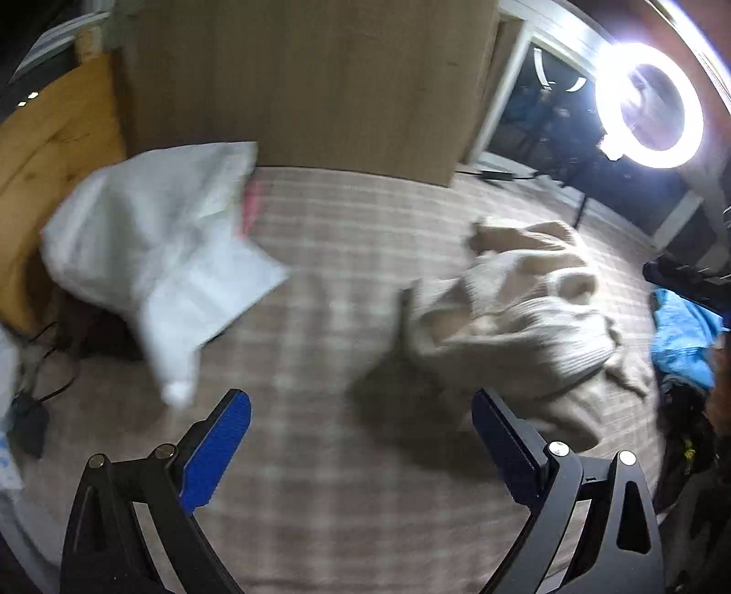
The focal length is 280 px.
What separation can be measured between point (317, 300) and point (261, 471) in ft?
0.537

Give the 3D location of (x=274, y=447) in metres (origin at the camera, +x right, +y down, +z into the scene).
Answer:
(-0.072, 0.113, 0.195)

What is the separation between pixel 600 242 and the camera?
436 millimetres

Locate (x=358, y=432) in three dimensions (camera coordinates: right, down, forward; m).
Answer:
(-0.005, 0.103, 0.212)

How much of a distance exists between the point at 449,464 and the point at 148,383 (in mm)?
282

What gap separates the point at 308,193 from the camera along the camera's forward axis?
1.138ft

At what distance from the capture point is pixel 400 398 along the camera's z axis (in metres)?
0.230

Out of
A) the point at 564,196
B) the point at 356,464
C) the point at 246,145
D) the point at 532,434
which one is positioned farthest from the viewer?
the point at 564,196

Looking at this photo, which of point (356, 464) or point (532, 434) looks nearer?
point (532, 434)

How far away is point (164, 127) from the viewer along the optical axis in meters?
0.311

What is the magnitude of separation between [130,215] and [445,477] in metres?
0.382

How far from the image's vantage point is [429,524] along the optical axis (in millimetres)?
177

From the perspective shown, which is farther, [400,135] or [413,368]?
[400,135]

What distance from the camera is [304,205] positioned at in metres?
0.334

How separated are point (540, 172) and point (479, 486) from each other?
2.049 feet

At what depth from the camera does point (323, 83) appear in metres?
0.287

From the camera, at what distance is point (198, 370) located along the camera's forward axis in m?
0.214

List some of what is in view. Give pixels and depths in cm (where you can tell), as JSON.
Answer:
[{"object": "plaid bed", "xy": [320, 457], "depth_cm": 19.7}, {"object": "crumpled beige sweater", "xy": [516, 315]}]
